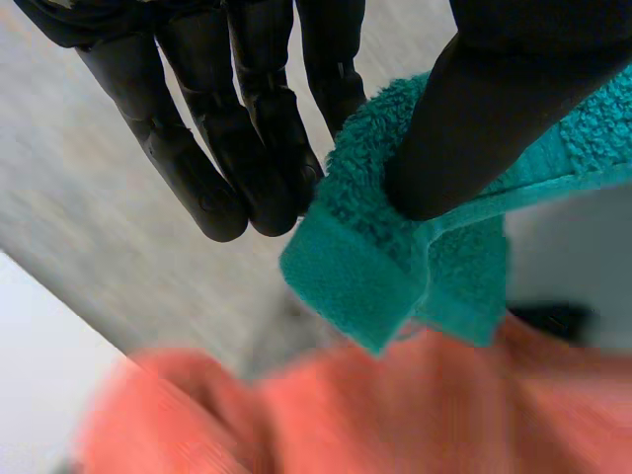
Looking through the camera, point column 38, row 131 is about 49.0cm away.
Point column 315, row 435 and point column 94, row 100 differ in depth, and the closer of them is point column 315, row 435.
Measured in 3D, the distance from point column 552, row 360 to point column 315, row 435 is 16.3cm.
